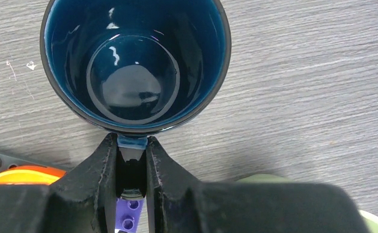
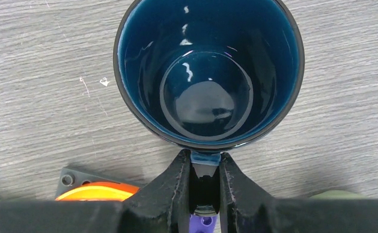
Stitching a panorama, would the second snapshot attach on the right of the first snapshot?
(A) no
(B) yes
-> (A)
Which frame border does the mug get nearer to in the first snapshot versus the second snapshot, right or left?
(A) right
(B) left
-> (B)
